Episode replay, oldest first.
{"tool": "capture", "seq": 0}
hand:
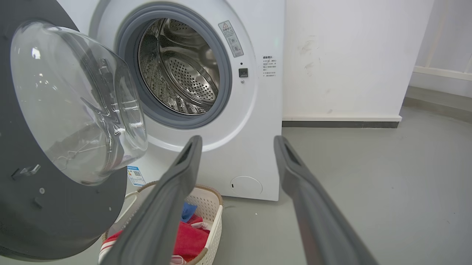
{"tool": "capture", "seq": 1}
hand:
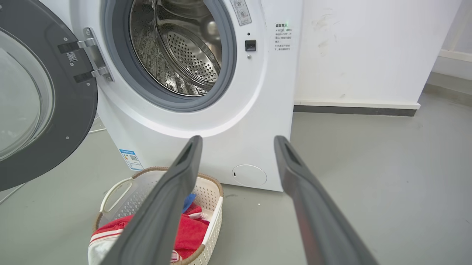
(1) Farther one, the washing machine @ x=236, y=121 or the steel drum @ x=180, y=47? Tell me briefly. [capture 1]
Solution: Farther: the steel drum
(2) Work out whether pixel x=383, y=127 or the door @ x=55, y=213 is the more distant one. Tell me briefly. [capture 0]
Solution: Pixel x=383, y=127.
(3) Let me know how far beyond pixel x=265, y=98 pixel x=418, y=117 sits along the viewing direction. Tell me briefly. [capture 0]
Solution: Roughly 61.1cm farther from the camera.
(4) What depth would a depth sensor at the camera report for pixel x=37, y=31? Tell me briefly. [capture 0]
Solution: I'd say 25.1cm.
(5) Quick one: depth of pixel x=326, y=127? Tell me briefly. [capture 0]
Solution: Roughly 108.8cm from the viewpoint.
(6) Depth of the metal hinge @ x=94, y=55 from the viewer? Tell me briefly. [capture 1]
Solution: Close to 46.8cm.
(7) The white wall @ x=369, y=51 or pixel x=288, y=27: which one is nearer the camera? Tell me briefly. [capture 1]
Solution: Should be pixel x=288, y=27.
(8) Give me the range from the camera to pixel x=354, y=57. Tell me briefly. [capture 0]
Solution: Close to 87.8cm.
